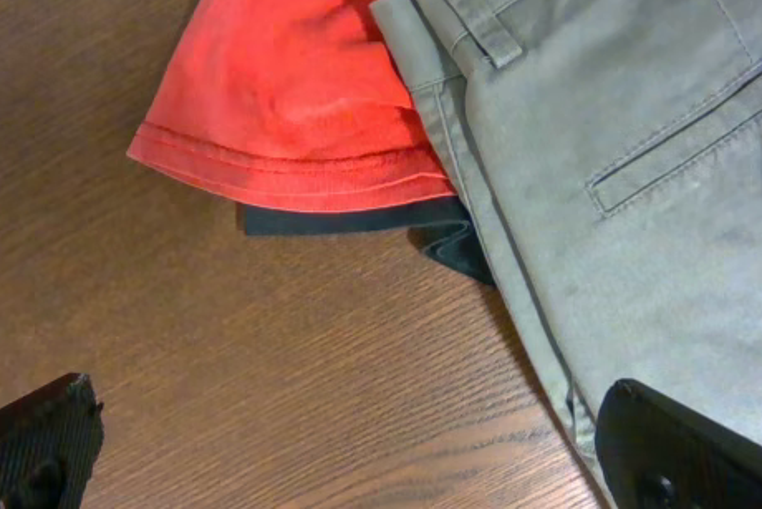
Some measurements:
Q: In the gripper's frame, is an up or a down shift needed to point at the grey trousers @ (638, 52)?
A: Up
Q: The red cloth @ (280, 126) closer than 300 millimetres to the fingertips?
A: Yes
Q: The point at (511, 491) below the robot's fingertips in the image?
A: Yes
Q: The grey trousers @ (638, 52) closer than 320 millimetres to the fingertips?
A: Yes
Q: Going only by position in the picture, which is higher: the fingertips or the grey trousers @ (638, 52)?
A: The grey trousers @ (638, 52)
